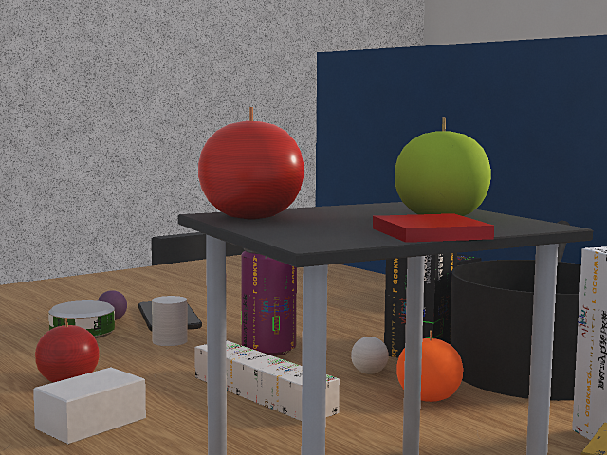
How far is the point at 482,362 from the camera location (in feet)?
3.090

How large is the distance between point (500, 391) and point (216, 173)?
0.477 metres

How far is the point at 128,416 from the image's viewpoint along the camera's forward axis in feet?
2.729

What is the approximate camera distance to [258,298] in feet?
3.439

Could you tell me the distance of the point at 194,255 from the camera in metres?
2.325

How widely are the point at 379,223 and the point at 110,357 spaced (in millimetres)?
576

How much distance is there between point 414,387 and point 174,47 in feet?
12.431

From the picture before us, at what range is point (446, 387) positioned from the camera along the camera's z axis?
88.0 centimetres

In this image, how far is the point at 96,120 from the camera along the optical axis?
417.9 centimetres

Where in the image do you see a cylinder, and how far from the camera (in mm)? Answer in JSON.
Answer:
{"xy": [169, 320], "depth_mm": 1098}

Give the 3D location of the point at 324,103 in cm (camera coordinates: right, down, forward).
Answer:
(4.5, -26.3, 184.1)

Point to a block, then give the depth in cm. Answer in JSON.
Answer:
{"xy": [89, 405], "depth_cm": 79.6}

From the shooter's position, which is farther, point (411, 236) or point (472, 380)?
point (472, 380)

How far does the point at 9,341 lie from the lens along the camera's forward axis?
111.7 centimetres

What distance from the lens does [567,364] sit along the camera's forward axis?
905mm

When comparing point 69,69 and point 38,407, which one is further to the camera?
point 69,69

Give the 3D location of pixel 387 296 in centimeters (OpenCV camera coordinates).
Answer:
(10.2, 8.4, 105.6)

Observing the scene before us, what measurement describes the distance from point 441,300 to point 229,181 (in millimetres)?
512

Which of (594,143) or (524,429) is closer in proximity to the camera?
(524,429)
